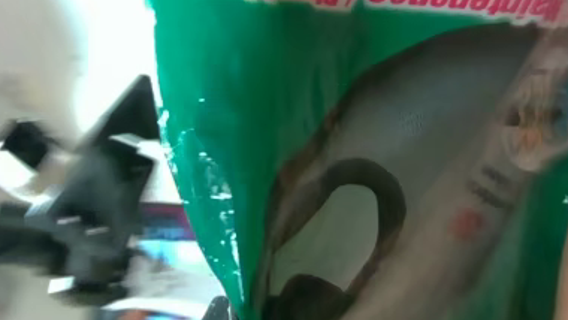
Which sits further from the lens, pixel [260, 307] or pixel [301, 301]? Return JSON. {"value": "pixel [301, 301]"}
Which is at less depth: pixel [335, 135] or pixel [57, 94]? Return JSON. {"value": "pixel [335, 135]"}
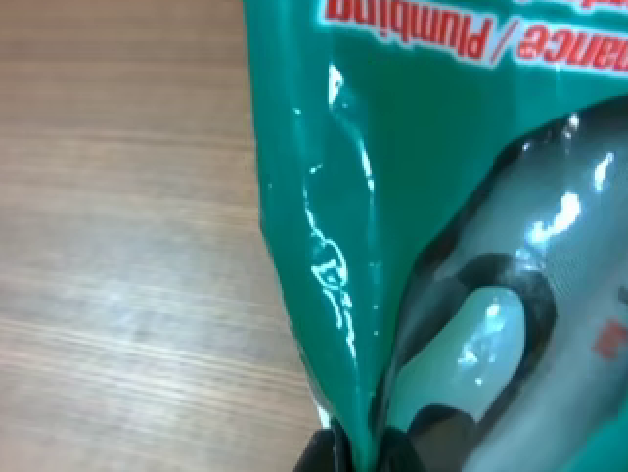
Which sits further from the lens, pixel [141, 20] or pixel [239, 237]? Return JSON. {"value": "pixel [141, 20]"}
Which is at less depth: pixel [280, 308] or pixel [398, 234]? Return JSON. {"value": "pixel [398, 234]"}
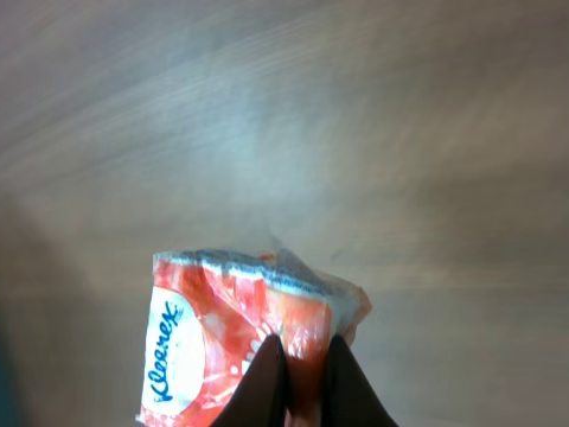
Which sits further from the lens, pixel [373, 180] or pixel [179, 132]? Return JSON. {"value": "pixel [179, 132]"}
Which is at less depth: pixel [212, 373] or pixel [53, 163]? Return JSON. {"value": "pixel [212, 373]"}
